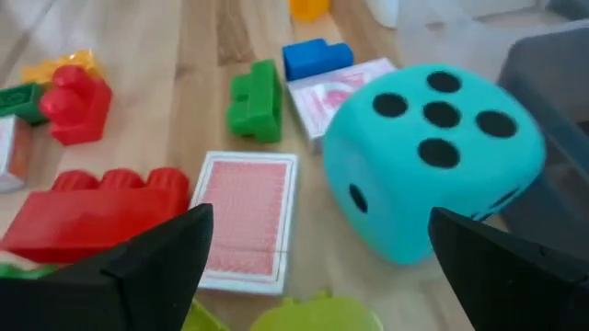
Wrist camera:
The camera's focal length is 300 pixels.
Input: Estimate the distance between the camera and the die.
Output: About 12.6 centimeters.
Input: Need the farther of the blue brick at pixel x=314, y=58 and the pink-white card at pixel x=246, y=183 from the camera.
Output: The blue brick.
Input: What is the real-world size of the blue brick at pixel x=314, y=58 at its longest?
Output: About 5.8 centimeters.
